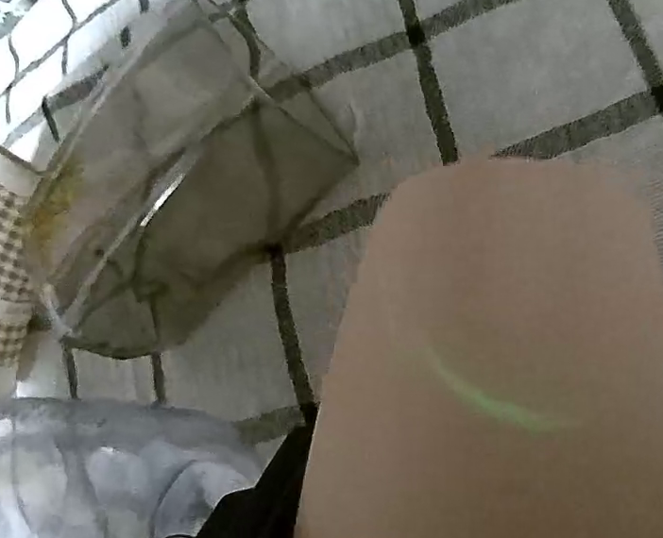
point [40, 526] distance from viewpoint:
4.9 inches
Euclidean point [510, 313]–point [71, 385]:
8.1 inches
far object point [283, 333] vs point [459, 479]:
Point [283, 333]
